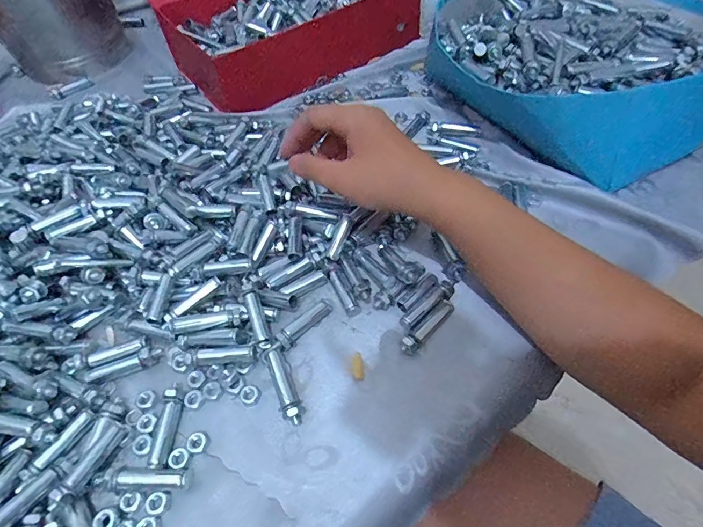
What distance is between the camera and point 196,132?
0.47 meters

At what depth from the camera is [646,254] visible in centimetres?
37.1

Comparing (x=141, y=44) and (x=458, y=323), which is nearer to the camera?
(x=458, y=323)

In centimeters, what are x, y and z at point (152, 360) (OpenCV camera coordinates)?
(-14.7, 7.2, 30.8)

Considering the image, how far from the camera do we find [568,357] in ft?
0.94

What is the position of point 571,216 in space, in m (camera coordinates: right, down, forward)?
(0.201, -0.043, 0.379)

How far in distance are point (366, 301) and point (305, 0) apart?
441 mm

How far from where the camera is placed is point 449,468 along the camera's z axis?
10.46 inches

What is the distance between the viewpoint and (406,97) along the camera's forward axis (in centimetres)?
49.5

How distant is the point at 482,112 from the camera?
0.46m

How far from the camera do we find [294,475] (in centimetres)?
26.0

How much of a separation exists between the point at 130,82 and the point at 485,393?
582 mm

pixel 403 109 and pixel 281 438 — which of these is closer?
pixel 281 438

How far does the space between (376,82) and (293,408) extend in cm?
42.3

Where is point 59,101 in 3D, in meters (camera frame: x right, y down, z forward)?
(-0.381, -0.212, 0.541)

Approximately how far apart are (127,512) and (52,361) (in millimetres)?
131

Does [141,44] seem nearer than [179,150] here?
No

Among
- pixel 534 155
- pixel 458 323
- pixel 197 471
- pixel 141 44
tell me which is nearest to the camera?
pixel 197 471

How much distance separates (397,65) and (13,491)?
55.4cm

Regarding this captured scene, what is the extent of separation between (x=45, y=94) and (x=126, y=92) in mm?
106

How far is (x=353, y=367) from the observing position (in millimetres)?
303

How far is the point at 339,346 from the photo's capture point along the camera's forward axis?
1.032 ft

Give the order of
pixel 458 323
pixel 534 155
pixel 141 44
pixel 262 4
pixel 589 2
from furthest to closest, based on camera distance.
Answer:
1. pixel 141 44
2. pixel 262 4
3. pixel 589 2
4. pixel 534 155
5. pixel 458 323
